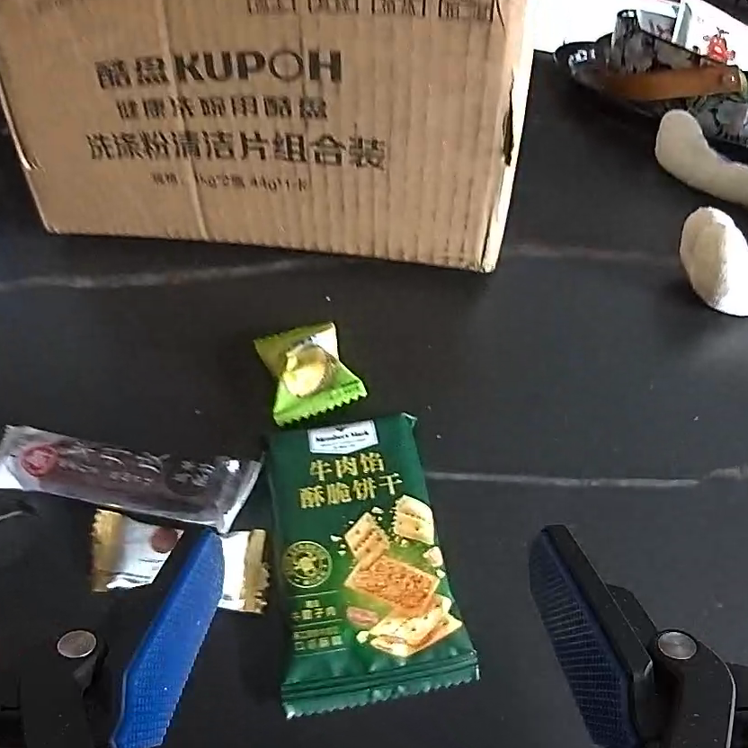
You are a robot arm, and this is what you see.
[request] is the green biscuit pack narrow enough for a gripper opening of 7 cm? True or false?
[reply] True
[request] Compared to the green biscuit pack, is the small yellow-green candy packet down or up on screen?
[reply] up
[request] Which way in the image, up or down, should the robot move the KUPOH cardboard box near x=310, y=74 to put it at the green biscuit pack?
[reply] down
